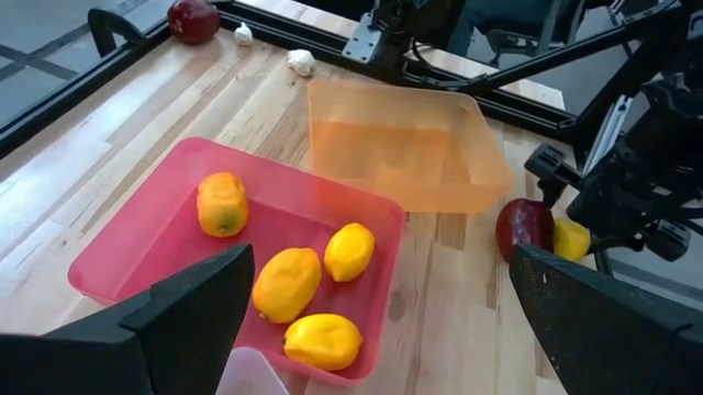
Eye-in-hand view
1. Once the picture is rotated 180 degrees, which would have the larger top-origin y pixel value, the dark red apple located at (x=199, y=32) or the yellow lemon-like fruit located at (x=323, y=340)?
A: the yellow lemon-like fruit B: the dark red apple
B
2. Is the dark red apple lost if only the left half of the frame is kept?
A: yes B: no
B
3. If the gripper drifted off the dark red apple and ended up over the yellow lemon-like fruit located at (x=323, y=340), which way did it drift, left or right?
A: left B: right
B
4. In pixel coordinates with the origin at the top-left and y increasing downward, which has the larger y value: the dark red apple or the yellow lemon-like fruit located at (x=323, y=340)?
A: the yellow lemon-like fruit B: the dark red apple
A
